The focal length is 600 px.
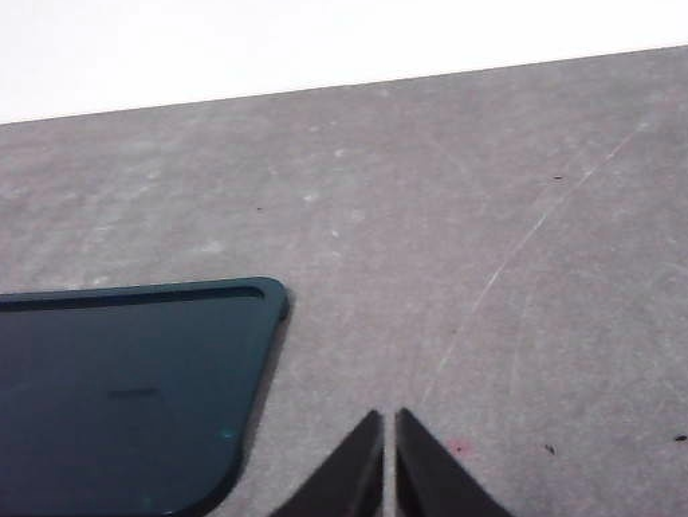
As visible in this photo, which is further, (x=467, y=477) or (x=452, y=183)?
(x=452, y=183)

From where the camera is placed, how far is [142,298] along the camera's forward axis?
14.73 inches

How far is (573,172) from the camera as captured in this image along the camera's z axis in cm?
44.3

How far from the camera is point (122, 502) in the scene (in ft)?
0.816

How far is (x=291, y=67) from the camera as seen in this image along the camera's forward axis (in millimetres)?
686

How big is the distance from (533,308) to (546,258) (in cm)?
4.9

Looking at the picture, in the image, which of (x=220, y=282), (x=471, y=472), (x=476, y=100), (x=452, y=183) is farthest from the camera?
(x=476, y=100)

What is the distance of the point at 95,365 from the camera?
1.066 ft

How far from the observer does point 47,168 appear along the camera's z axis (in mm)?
598

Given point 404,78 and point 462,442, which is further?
point 404,78

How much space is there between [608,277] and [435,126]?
267mm

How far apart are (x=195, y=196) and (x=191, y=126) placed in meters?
0.172

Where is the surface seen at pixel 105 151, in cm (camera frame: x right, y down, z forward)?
(-23.1, -10.4, 61.7)

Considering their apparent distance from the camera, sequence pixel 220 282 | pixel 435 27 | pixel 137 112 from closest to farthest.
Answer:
1. pixel 220 282
2. pixel 435 27
3. pixel 137 112

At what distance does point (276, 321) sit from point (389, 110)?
0.338 metres

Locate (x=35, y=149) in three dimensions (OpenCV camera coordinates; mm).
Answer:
(-312, -110, 648)

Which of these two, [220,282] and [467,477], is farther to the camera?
[220,282]

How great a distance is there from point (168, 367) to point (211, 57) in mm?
464

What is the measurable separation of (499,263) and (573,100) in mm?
283

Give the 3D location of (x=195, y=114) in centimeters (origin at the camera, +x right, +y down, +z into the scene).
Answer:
(-16.0, -15.5, 67.9)

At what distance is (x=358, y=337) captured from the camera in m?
0.322

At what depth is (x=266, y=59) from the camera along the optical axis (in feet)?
2.242

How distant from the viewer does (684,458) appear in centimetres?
22.9
